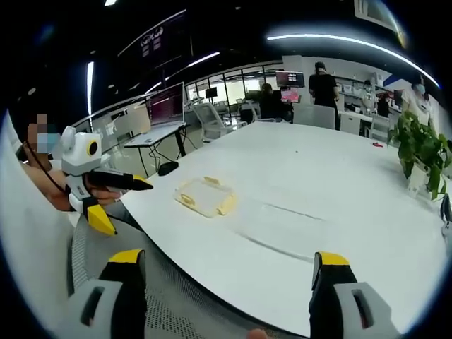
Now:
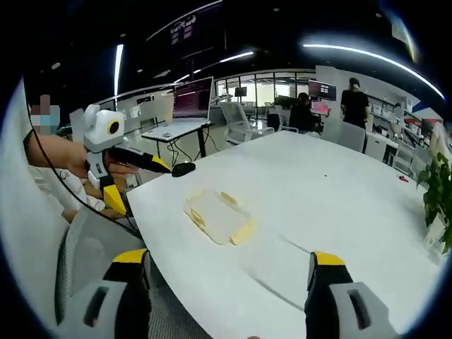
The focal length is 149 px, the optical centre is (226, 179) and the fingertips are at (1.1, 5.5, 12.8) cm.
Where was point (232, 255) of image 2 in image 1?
[222, 223]
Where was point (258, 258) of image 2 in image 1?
[245, 221]
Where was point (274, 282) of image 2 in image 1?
[263, 237]
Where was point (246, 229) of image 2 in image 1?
[231, 201]
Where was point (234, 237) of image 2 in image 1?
[221, 209]
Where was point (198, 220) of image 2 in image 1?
[189, 202]
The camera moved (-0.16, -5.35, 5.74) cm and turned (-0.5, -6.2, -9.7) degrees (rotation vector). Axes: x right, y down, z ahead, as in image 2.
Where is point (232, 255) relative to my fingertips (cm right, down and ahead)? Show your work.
Match in image 1: (222, 223)
Lens distortion: too large to triangulate
Depth by eye ~ 26.3 cm
Right of the camera ~ 1.2 cm
Down from the camera ~ 14.8 cm
Offset = (right, down, depth) - fingertips = (1.2, 14.8, 26.3) - (1.1, 5.5, 12.8) = (0.1, 9.3, 13.5) cm
Between the fingers? no
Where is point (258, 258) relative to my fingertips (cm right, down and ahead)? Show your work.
Match in image 1: (245, 221)
Lens distortion: too large to triangulate
Depth by eye ~ 25.2 cm
Right of the camera ~ 6.1 cm
Down from the camera ~ 15.1 cm
Offset = (right, down, depth) - fingertips = (6.1, 15.1, 25.2) - (1.1, 5.5, 12.8) = (5.0, 9.6, 12.4) cm
Between the fingers? no
